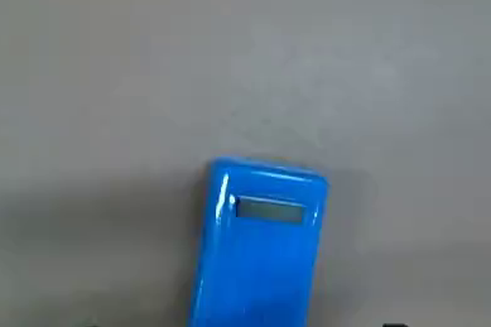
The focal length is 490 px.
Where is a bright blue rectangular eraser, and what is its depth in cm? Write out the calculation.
Location: (264, 210)
Endpoints: (197, 275), (309, 292)
Size in pixels = √((309 − 197)² + (292 − 275)²) = 113 px
Real size ≈ 5.0 cm
Distance = focal length × real size / size in pixels = 490 × 5.0 / 113 = 21.7 cm
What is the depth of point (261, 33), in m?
0.25
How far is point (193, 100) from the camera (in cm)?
24.6
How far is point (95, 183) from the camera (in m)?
0.24
